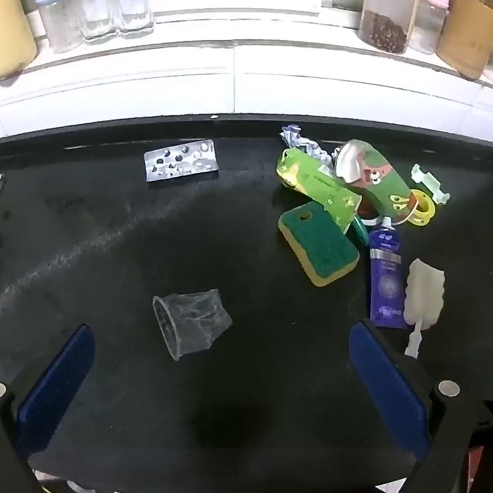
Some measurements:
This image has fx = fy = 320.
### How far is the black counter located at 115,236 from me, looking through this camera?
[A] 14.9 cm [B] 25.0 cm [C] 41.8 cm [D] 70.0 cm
[C]

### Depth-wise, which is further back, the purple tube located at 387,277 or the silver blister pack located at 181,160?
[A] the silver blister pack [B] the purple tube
[A]

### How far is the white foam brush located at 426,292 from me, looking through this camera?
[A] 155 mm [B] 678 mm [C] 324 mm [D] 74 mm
[C]

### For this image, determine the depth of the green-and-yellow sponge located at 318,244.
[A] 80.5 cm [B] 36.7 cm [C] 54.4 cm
[B]

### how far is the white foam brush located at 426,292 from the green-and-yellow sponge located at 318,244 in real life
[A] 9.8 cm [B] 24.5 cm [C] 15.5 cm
[C]

